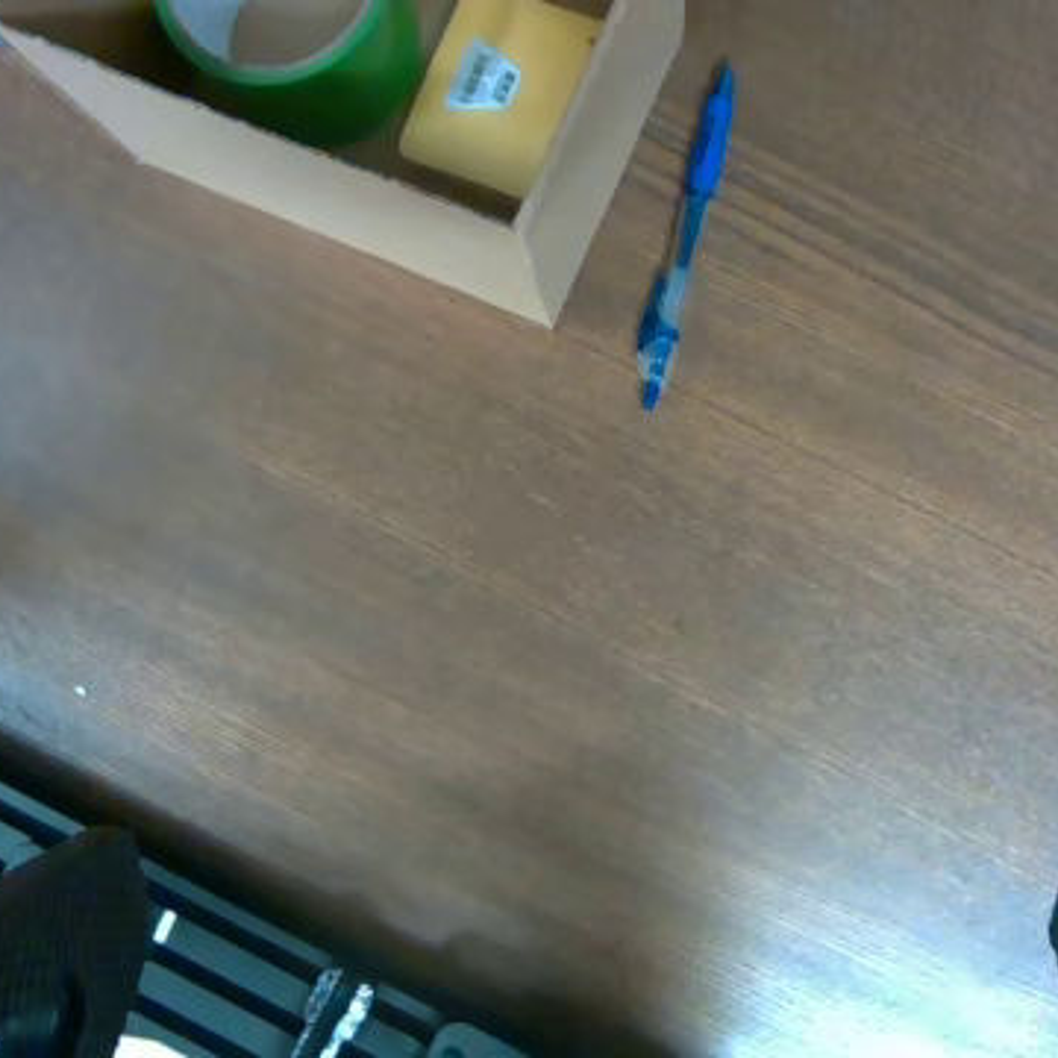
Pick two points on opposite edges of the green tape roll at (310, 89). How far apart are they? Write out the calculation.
True span: about 8.4 cm
Edge pixels: (198, 73), (421, 73)
Apparent span = 421 - 198 = 223 px
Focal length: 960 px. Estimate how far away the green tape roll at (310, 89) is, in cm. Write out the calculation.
Depth = focal length * true span / apparent span = 960 * 8.4 / 223 = 36.2 cm
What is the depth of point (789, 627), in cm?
37.5
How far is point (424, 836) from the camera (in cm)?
37.6
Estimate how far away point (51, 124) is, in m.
0.403
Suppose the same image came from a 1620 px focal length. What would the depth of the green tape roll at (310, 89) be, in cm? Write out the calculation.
Depth = focal length * true span / apparent span = 1620 * 8.4 / 223 = 61.0 cm
